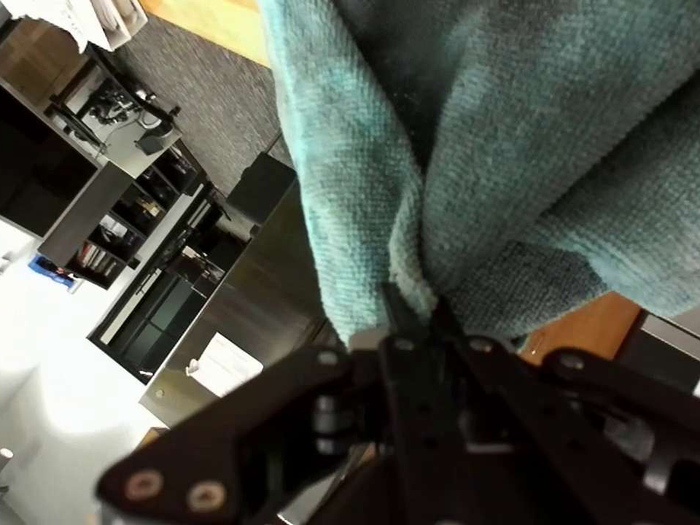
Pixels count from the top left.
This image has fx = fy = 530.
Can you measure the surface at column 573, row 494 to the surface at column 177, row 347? Roughly 2.394 metres.
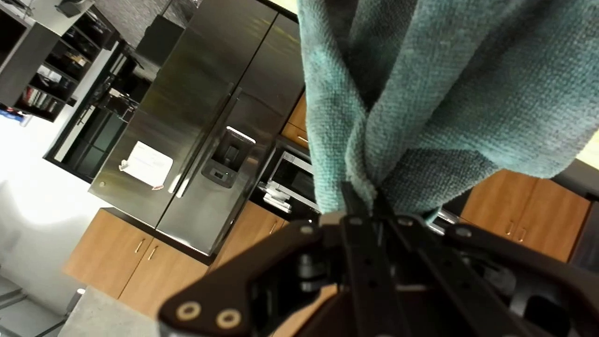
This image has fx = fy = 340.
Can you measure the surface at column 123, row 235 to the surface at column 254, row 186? Roughly 0.979 metres.
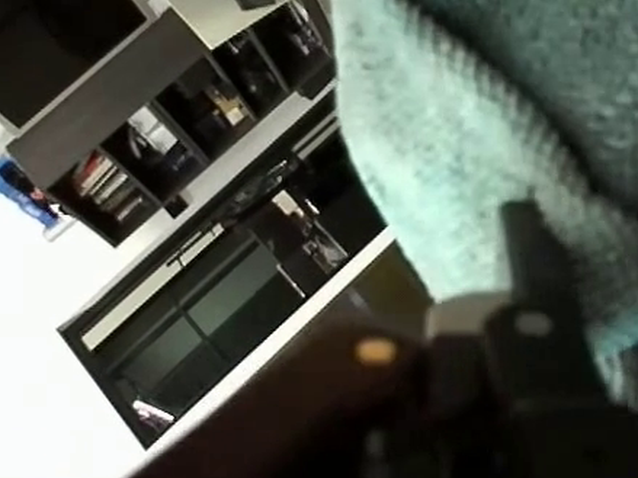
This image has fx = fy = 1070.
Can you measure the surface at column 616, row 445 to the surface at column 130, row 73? Roughly 5.187 metres.
